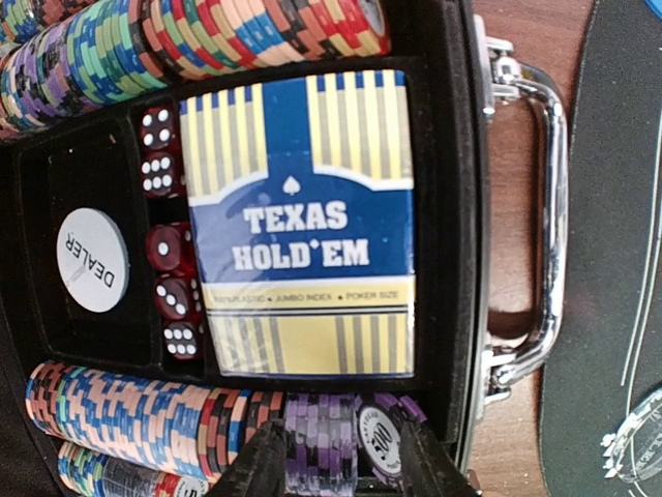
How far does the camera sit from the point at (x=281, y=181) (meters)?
0.092 meters.
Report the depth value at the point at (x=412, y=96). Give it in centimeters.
8.8 centimeters.
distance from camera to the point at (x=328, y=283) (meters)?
0.098 meters.
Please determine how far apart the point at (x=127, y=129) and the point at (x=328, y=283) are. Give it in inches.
3.5 inches.
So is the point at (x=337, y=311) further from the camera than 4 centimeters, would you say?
Yes.
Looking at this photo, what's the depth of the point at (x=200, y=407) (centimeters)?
10.5 centimeters.
